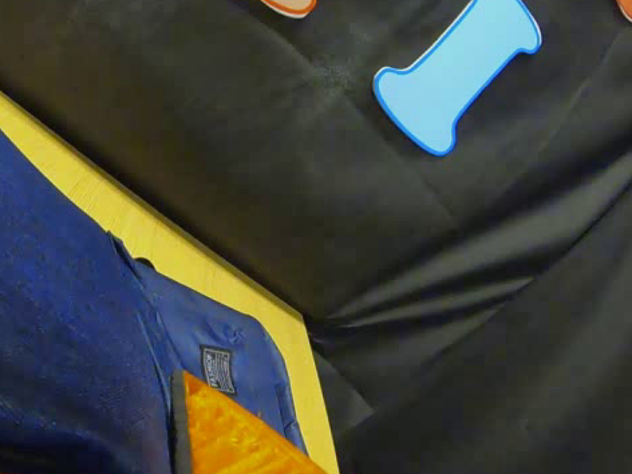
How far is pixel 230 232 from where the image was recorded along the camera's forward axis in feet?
1.954

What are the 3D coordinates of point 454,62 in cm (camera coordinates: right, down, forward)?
(19.8, -24.0, 50.1)

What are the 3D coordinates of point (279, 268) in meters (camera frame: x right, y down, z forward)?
(-0.054, 0.053, 0.646)

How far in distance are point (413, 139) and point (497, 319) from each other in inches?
18.97

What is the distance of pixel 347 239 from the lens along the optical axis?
628mm

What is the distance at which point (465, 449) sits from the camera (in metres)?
0.705

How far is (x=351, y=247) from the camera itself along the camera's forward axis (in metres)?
0.637

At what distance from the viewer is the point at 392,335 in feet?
2.532

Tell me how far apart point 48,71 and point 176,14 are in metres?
0.186

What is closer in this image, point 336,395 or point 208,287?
point 208,287

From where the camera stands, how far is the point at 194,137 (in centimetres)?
50.4

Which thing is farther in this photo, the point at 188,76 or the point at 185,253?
the point at 185,253

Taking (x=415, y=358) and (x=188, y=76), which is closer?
(x=188, y=76)

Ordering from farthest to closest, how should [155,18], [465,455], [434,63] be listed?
[465,455] → [434,63] → [155,18]

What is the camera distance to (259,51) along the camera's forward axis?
0.451 metres

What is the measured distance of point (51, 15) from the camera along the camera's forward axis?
0.376 m

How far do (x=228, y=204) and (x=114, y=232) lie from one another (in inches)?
6.51

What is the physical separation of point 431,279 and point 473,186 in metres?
0.185

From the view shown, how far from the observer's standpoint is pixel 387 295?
0.709m

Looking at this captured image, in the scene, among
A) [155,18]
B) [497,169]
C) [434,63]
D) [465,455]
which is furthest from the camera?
[465,455]

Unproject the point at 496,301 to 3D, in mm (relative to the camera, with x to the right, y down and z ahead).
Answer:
(363, 145, 788)

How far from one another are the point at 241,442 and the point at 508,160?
2.035 feet

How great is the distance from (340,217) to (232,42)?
30.0cm
